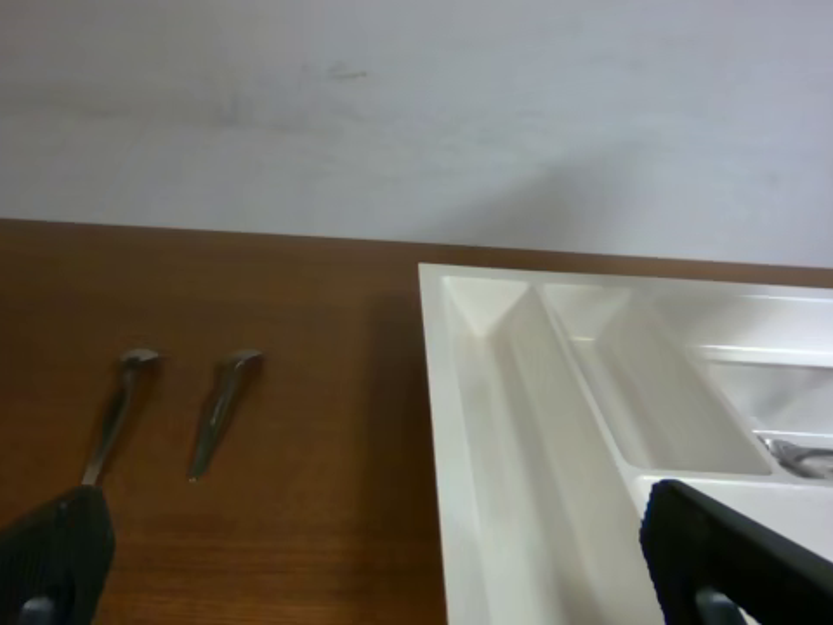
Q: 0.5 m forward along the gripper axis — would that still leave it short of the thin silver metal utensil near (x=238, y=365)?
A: Nope
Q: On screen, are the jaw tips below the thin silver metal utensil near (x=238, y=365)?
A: Yep
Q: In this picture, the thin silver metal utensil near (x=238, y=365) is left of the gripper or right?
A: Left
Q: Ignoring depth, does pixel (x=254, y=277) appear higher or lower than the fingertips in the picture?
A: Higher
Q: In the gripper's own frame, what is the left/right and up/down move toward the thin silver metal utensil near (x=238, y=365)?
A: Left by 0.105 m / down by 0.143 m
